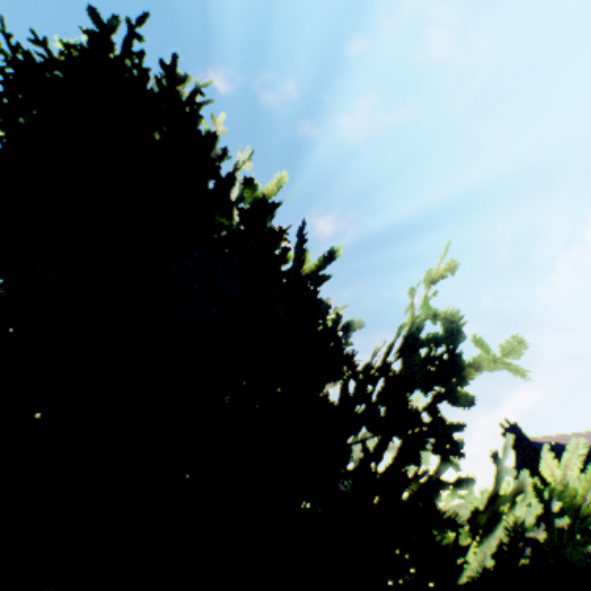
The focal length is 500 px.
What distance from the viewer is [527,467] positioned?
28002 mm

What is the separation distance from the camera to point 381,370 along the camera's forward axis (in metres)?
2.72

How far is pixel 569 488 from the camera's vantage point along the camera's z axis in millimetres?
2073

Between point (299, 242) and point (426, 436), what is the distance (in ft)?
3.87

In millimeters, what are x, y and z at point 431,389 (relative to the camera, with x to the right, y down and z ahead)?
(673, 456, 2468)

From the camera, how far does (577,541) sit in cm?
192

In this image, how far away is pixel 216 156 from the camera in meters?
5.95

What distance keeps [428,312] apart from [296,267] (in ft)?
3.20

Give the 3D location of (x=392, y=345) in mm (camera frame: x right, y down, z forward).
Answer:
(552, 276, 2835)

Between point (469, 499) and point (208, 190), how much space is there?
4.37 m

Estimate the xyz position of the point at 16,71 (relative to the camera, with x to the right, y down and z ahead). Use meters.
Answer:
(-3.64, -2.94, 6.60)

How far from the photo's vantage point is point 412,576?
11.4 ft

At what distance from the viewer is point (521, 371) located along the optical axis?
93.7 inches

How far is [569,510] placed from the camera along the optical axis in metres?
2.02

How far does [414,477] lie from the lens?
3254mm

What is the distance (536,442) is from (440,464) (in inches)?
1118
